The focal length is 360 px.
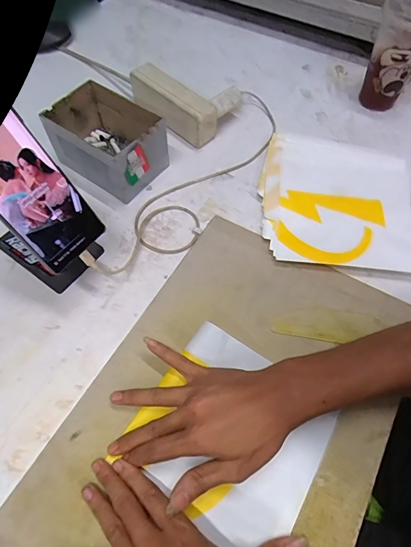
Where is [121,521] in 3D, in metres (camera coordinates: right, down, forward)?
(-0.070, 0.207, 0.300)

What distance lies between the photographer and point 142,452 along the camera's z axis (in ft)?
1.067

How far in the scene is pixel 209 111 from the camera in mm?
531

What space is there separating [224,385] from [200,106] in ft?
1.317

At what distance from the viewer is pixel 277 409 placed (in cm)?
29.9

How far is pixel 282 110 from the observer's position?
0.617 m

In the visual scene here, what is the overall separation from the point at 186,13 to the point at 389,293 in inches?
29.60

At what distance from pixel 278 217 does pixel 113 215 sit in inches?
8.76

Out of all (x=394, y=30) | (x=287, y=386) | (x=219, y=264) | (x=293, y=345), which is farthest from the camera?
(x=394, y=30)

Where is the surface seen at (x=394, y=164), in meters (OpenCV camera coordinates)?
(0.273, -0.158, 0.523)

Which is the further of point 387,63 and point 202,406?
point 387,63

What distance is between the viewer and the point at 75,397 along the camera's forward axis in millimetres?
373

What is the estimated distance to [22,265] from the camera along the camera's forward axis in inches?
17.69

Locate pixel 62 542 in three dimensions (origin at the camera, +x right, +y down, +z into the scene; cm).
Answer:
(-12.4, 23.4, 31.4)

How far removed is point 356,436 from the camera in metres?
0.352

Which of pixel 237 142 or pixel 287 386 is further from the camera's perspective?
pixel 237 142

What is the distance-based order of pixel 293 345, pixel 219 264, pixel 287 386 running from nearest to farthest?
pixel 287 386 → pixel 293 345 → pixel 219 264

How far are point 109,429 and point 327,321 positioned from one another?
26.1 cm

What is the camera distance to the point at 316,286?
1.426 ft

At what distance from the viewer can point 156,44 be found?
29.01 inches

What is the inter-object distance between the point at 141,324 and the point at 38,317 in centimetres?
12.1

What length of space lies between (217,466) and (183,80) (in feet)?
2.201

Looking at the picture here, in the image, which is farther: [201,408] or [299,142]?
[299,142]
